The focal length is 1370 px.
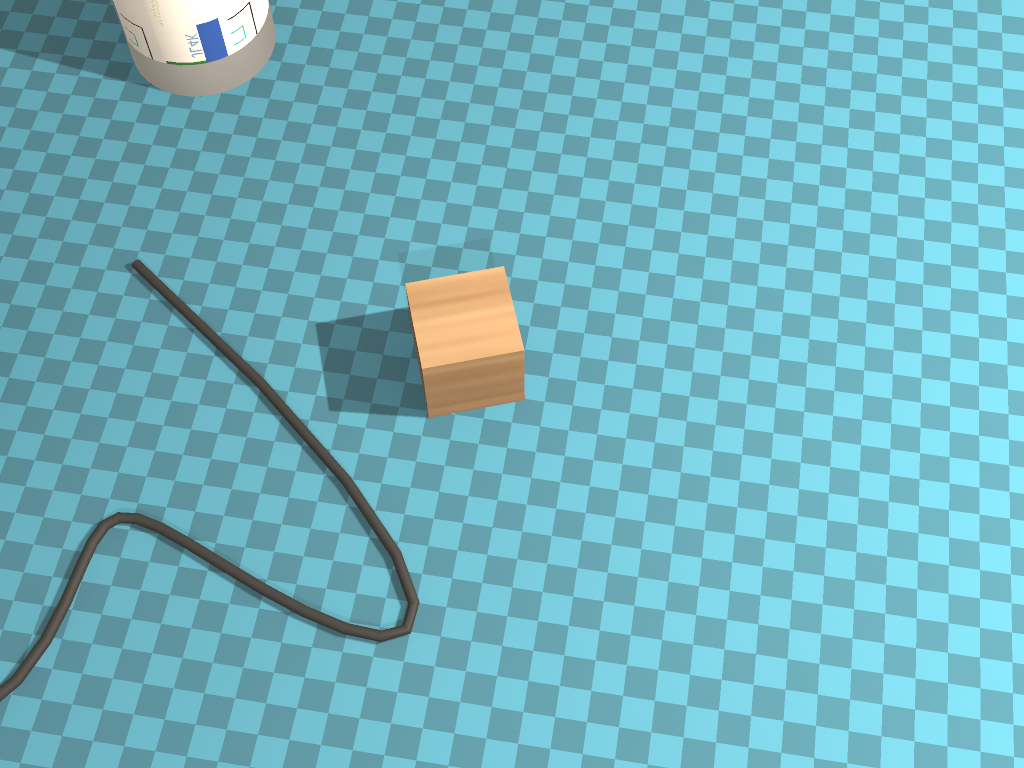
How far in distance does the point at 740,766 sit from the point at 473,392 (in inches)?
4.87

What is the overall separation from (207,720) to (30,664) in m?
0.049

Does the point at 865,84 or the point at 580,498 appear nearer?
the point at 580,498

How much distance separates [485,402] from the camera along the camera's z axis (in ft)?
1.290

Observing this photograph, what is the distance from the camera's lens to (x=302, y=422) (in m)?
0.392

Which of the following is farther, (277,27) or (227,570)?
(277,27)

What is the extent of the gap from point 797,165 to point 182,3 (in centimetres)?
19.9

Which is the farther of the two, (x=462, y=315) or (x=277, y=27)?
(x=277, y=27)

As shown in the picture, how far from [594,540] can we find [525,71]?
0.560 ft

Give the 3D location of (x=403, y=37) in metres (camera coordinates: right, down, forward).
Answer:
(-0.037, -0.118, 0.467)

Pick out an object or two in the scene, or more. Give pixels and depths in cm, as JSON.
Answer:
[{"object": "cube", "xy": [467, 341], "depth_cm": 37.4}]

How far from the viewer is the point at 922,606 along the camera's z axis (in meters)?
0.364

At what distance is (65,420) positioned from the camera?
395 mm

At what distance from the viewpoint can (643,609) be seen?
14.37 inches

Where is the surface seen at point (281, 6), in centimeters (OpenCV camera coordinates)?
(-8.0, -13.1, 47.4)

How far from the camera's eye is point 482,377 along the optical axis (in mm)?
380

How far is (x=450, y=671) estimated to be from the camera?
0.357m

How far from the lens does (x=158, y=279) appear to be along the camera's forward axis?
41.6 cm
